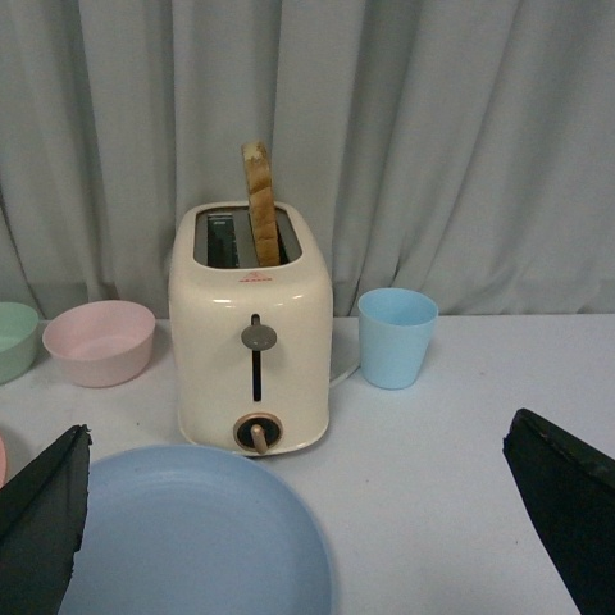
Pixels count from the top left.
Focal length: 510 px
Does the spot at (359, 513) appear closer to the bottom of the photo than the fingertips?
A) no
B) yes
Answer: B
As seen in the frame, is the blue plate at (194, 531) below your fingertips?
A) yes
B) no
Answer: A
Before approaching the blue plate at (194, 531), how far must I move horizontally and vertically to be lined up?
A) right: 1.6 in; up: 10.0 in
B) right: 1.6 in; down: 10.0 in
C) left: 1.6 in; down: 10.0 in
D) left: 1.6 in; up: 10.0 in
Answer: C
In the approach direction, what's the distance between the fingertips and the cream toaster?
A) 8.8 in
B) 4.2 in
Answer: A
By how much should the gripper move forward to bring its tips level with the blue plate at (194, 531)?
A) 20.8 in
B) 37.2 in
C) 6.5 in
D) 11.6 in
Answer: C
